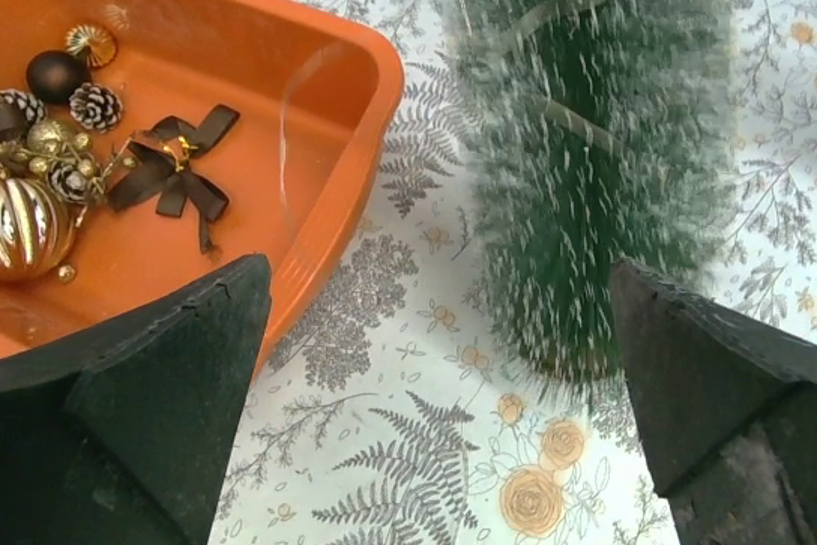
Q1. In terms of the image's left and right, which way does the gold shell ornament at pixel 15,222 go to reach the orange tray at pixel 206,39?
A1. Right.

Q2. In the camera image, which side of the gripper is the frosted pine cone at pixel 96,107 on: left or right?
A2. Left.

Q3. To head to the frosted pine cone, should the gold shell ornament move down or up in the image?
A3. Up.

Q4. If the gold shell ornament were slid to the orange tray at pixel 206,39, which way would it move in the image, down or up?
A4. Up.

